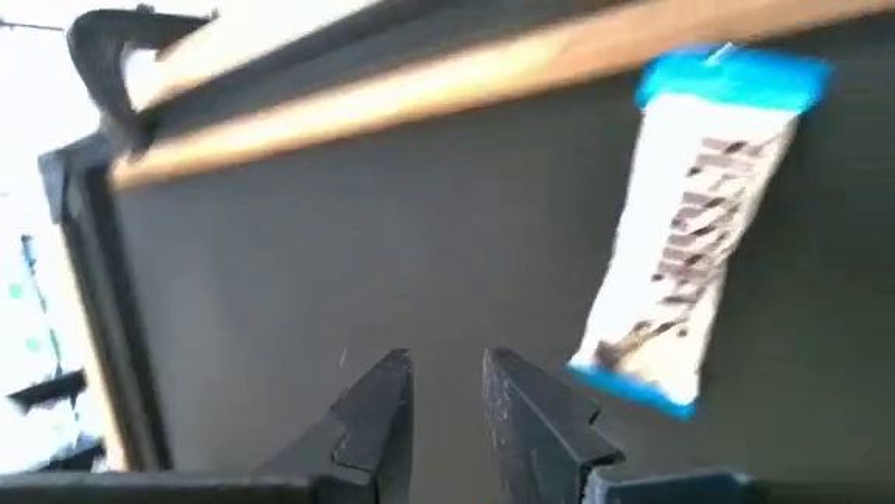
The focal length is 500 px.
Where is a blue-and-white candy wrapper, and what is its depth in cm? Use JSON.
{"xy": [724, 98], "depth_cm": 11.0}
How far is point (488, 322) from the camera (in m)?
0.177
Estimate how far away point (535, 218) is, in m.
0.156
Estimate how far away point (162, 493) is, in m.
0.034
